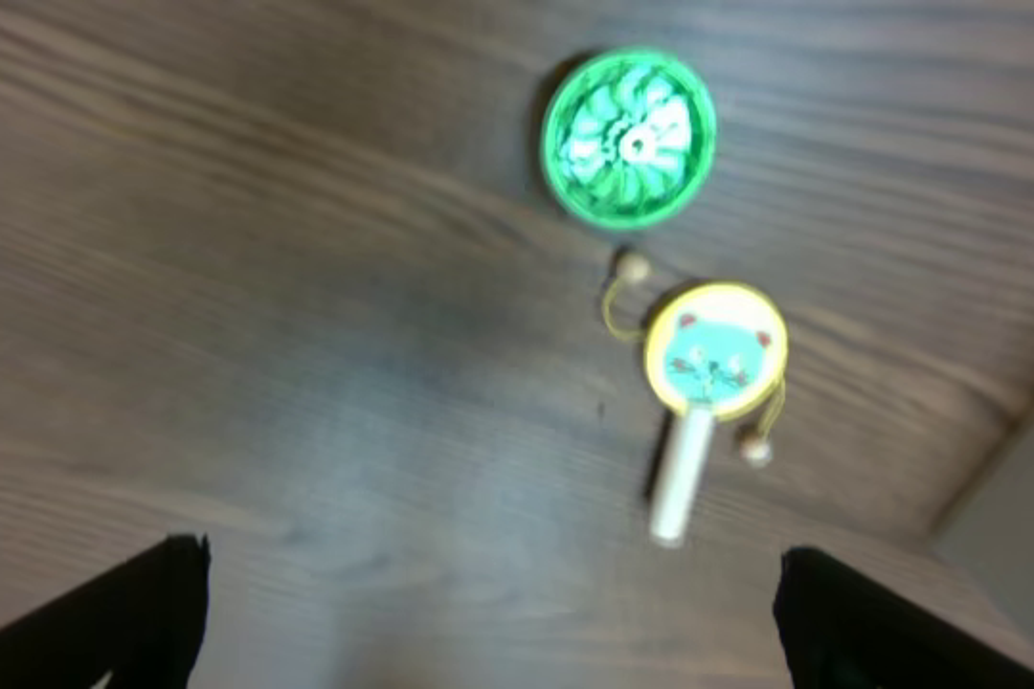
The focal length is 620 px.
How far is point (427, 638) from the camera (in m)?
0.288
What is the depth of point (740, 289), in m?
0.214
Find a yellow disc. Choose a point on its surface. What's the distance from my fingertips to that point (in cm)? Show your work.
Where the fingertips would meet: at (491, 566), depth ≈ 9.5 cm
Yellow disc: at (717, 333), depth ≈ 21.9 cm
Forward = object depth − fingertip depth = 21.9 − 9.5 = 12.4 cm
Right of the fingertips ≈ 7.8 cm
Down from the fingertips ≈ -3.8 cm
Total distance = √(forward² + right² + down²) = √(12.4² + 7.8² + (-3.8)²) = 15.1 cm
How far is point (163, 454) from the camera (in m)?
0.251
